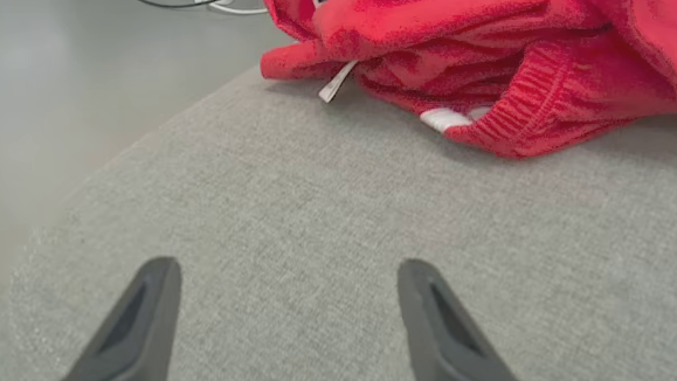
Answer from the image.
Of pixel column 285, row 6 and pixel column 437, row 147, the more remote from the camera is pixel column 285, row 6.
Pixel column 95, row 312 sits 18.7 cm from the camera.
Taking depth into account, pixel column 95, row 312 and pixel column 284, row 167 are 9.5 cm apart.
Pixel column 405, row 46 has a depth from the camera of 22.9 cm.
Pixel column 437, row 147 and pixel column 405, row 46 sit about 4.5 cm from each other.
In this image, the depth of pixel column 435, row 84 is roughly 25.1 cm.
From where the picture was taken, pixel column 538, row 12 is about 21.5 cm away.
